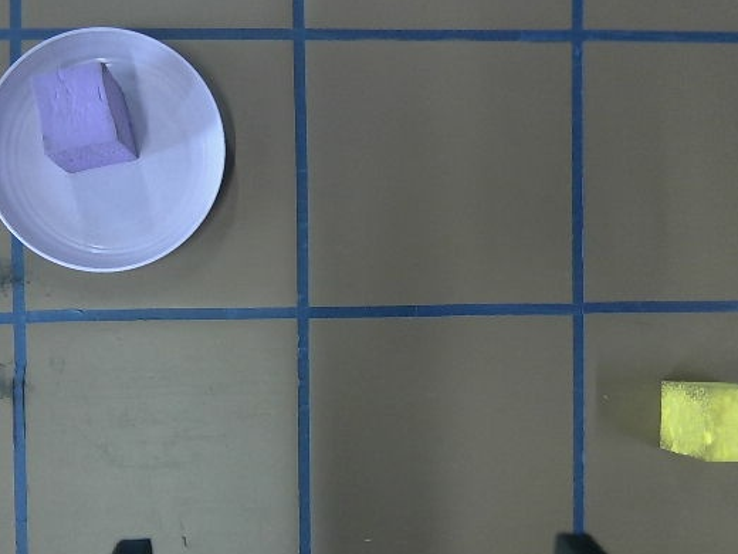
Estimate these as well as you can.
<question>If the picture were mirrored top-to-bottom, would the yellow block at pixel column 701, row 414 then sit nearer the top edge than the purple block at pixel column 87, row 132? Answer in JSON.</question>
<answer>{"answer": "yes"}</answer>
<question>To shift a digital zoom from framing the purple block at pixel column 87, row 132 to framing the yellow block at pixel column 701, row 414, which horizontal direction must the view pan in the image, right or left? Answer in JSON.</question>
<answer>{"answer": "right"}</answer>
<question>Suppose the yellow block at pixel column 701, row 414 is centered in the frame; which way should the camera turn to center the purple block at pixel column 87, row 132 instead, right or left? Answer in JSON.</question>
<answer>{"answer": "left"}</answer>
